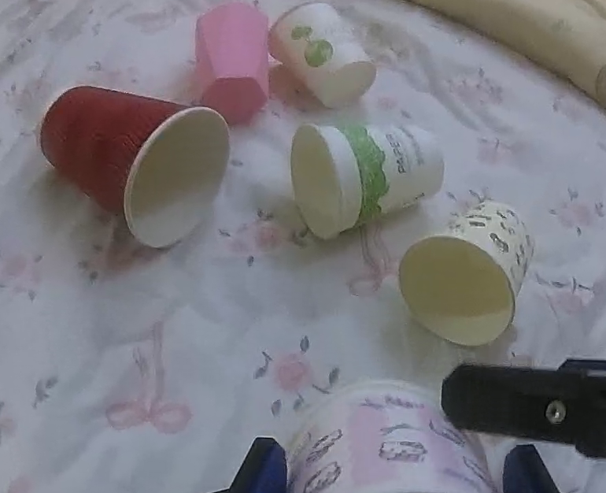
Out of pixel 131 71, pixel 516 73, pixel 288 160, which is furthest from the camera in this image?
pixel 516 73

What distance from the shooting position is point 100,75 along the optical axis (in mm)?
394

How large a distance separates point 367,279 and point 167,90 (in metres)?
0.240

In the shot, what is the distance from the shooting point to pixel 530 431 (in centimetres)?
10.1

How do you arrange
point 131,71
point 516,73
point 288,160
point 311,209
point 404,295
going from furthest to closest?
point 516,73
point 131,71
point 288,160
point 311,209
point 404,295

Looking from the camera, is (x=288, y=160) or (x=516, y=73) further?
(x=516, y=73)

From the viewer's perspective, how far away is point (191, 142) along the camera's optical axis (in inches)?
11.13

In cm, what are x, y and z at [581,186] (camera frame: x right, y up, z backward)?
(23.1, 5.9, -36.2)

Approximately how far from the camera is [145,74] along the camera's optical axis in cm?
40.2

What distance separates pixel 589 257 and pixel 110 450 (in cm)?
34.7

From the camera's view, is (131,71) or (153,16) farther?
(153,16)

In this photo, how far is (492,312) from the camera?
0.831 ft

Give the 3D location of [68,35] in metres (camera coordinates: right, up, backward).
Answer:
(-0.252, 0.228, -0.433)

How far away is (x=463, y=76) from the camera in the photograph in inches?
17.03

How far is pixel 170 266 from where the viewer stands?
293 millimetres

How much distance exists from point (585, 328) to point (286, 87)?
0.310m

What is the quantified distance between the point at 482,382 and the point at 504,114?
14.11 inches

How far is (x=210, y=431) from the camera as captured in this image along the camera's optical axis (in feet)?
0.773

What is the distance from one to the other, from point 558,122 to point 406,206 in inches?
8.01

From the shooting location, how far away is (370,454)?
3.81 inches

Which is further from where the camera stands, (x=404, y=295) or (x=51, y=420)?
(x=404, y=295)

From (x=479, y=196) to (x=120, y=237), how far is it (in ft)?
0.855

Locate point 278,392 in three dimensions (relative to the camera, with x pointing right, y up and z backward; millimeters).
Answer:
(-14, -78, -254)
